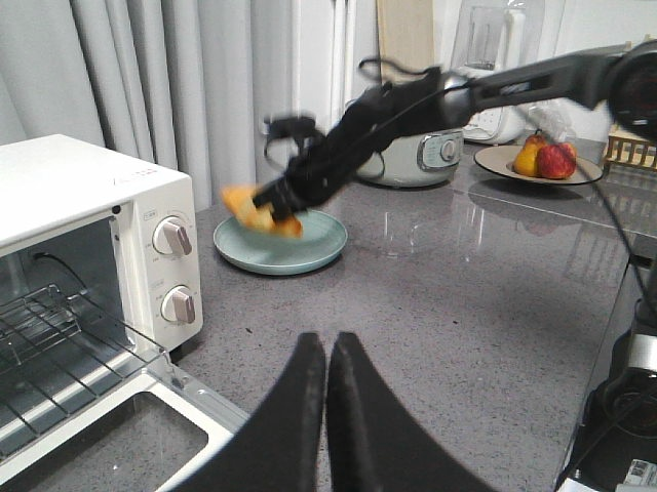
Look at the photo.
(1) The surface at (385,27) and the surface at (412,261): which is further from the camera?
[A] the surface at (385,27) [B] the surface at (412,261)
Solution: [A] the surface at (385,27)
(2) What distance is the surface at (514,373) from the camera at?
[A] 14 in [B] 21 in
Solution: [B] 21 in
(3) What depth would a depth sensor at the camera report for the surface at (11,390)?
[A] 18 in [B] 34 in
Solution: [A] 18 in
(4) I need to know: is the surface at (151,256) nearer the camera than the surface at (130,78) is?
[A] Yes [B] No
Solution: [A] Yes
(5) What is the distance between the camera and the surface at (236,391)?
[A] 20 in [B] 11 in
Solution: [A] 20 in
(6) Estimate how far the surface at (514,373) lies from the surface at (236,391) in the physical scene.
[A] 11 in [B] 6 in
Solution: [A] 11 in
(7) Tell me how far it is between the surface at (385,27) and the surface at (11,390).
[A] 8 in [B] 18 in [C] 40 in
Solution: [C] 40 in
